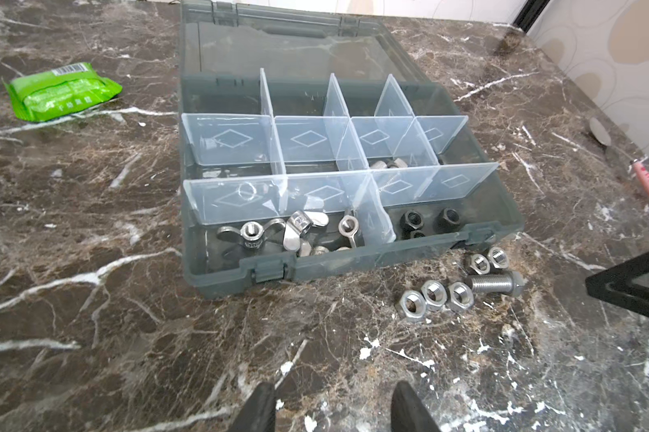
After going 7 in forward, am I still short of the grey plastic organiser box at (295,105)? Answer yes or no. yes
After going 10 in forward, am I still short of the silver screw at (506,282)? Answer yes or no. no
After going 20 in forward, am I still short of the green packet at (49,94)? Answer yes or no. no
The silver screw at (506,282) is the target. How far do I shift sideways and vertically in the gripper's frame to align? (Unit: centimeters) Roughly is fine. right: 17 cm; down: 6 cm
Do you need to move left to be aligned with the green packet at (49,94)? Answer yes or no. yes
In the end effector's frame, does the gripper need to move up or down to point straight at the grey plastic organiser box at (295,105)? up
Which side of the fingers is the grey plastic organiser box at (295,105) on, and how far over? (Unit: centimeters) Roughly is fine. left: 4 cm
